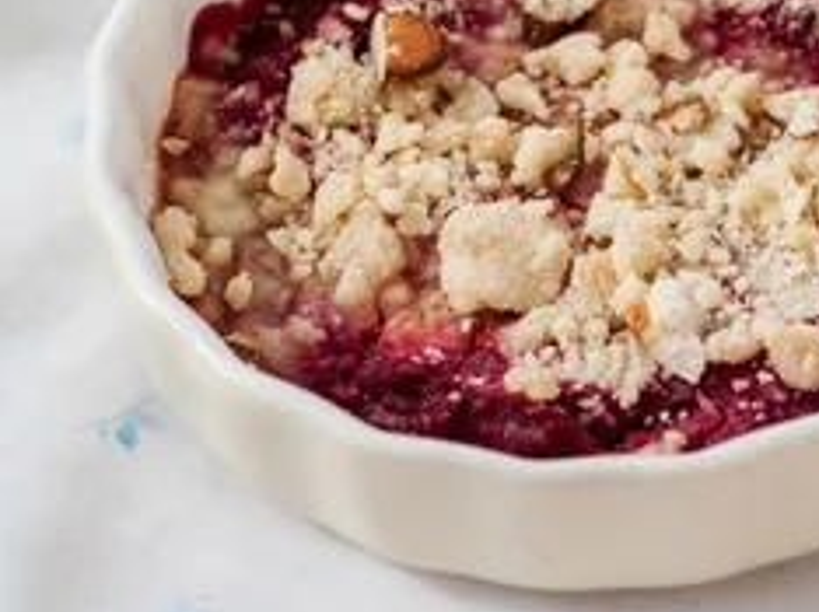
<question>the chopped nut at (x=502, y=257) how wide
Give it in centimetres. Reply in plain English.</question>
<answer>Edge to edge, the chopped nut at (x=502, y=257) spans 1.5 cm.</answer>
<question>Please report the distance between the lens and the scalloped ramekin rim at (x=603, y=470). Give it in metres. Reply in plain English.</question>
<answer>The distance between the lens and the scalloped ramekin rim at (x=603, y=470) is 0.521 m.</answer>
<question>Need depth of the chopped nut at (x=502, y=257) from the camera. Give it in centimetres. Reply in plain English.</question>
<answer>The camera is separated from the chopped nut at (x=502, y=257) by 55.2 cm.</answer>
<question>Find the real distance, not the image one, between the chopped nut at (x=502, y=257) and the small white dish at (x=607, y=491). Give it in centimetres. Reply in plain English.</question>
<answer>Measured point to point, the chopped nut at (x=502, y=257) and the small white dish at (x=607, y=491) are 3.9 cm apart.</answer>
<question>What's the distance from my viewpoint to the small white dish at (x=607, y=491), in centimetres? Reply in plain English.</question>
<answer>From the viewpoint of this photo, the small white dish at (x=607, y=491) is 52.2 cm away.</answer>
